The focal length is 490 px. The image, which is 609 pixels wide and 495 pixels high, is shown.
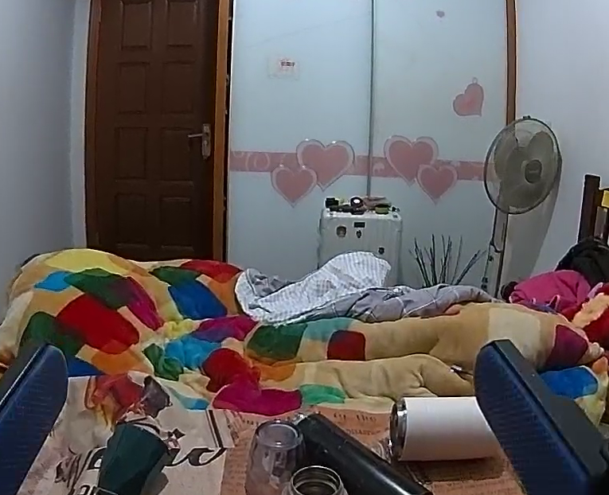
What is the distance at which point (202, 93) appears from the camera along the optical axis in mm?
2884

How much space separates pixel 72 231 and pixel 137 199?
510mm

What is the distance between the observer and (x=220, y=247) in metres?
2.45

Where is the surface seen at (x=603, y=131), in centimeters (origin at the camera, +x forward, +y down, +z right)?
(168.6, -44.0, 122.4)

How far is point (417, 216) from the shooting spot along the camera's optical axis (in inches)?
98.91

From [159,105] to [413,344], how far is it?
2447mm

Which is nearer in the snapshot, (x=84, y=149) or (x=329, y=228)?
(x=329, y=228)

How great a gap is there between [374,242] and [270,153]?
0.70 meters

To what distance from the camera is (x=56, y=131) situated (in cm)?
263.0

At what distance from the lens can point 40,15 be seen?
219.3cm

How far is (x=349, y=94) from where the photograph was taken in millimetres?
2375

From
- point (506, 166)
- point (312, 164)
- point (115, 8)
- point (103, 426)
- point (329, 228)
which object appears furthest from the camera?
point (115, 8)

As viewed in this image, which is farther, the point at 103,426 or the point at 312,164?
the point at 312,164

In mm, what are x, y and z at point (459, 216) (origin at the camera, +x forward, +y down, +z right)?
(2524, -154, 830)

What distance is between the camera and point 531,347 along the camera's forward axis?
93.2cm

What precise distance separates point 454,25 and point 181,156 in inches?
71.04

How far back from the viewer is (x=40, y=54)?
7.476 feet

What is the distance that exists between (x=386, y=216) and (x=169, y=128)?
1.54 metres

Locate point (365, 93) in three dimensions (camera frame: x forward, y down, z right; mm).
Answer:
(2378, -772, 312)

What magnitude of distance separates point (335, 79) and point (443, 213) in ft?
2.93

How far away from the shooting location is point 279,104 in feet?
7.76

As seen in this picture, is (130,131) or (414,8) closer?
(414,8)

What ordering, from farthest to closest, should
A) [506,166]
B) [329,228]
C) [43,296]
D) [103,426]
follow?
1. [329,228]
2. [506,166]
3. [43,296]
4. [103,426]
